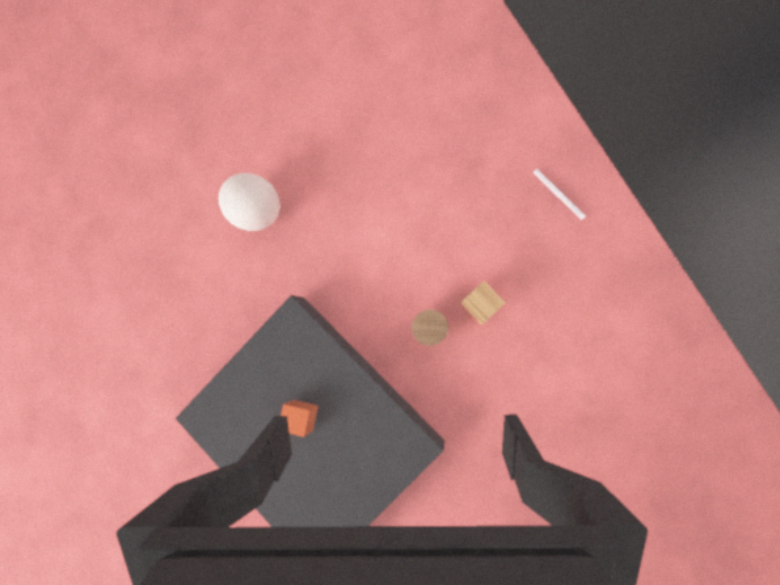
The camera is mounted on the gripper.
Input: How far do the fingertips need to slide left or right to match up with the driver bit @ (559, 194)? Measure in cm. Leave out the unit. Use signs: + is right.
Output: 14.9
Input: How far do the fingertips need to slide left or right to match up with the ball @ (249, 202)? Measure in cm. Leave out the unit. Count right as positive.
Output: -15.4
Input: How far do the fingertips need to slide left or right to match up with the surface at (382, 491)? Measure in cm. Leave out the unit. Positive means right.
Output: -2.7
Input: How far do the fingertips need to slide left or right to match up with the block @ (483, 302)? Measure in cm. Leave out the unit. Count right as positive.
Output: 6.9
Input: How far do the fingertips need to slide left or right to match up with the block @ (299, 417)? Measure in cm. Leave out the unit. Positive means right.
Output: -10.2
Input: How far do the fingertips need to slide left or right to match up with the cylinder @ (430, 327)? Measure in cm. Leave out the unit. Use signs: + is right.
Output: 1.9
